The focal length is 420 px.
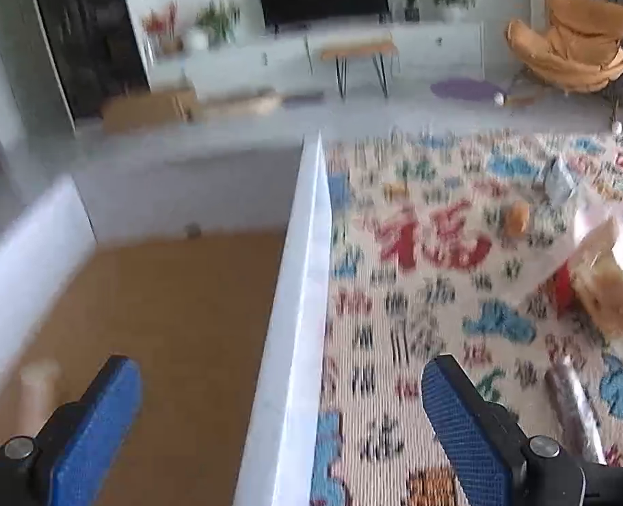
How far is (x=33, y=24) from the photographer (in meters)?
2.741

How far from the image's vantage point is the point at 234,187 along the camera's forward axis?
1.472 feet

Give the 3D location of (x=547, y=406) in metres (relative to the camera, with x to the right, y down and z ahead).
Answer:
(0.170, 0.109, 0.253)

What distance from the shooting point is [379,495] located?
22.7 centimetres

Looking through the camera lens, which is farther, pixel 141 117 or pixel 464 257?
pixel 141 117

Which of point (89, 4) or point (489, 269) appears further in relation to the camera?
point (89, 4)

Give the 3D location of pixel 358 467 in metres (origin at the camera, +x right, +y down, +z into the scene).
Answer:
(0.032, 0.137, 0.245)

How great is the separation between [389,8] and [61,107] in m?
2.908

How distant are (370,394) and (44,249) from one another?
0.371 meters

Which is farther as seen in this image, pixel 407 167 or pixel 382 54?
pixel 382 54

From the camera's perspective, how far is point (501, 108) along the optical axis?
2.123m

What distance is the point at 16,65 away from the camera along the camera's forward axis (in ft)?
9.986

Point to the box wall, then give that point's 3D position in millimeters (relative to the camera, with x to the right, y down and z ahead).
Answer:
(294, 325), at (-8, 37, 212)

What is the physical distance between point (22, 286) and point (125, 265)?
121 millimetres

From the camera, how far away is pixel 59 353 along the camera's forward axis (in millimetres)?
338

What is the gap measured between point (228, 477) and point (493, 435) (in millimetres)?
214

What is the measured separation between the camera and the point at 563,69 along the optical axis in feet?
5.294

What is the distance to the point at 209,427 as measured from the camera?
0.888 ft
